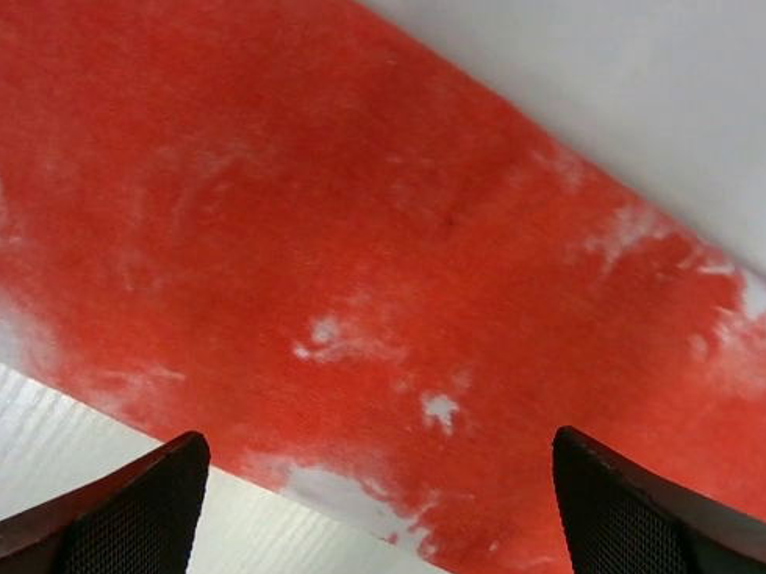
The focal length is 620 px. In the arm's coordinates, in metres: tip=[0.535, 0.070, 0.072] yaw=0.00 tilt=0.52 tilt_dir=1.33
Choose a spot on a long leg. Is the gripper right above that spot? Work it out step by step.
Long leg: pixel (388, 285)
Going straight down, the gripper lands at: (352, 361)
Error right in the image ≈ 0.012 m
Error up in the image ≈ 0.025 m
Image right, in the arm's axes = (cos(yaw), sin(yaw)) = (cos(0.00), sin(0.00)) = (1.000, 0.000)
Image up, in the arm's axes = (-sin(yaw), cos(yaw)) = (0.000, 1.000)
Move = error right * image right + error up * image up = 0.012 * (1.000, 0.000) + 0.025 * (0.000, 1.000) = (0.012, 0.025) m
Goal = tip + move = (0.535, 0.070) + (0.012, 0.025) = (0.547, 0.095) m
Length of the move = sqrt(0.012^2 + 0.025^2) = 0.028 m
Lined up (within 0.02 m)? 0.028 >= 0.02, so no
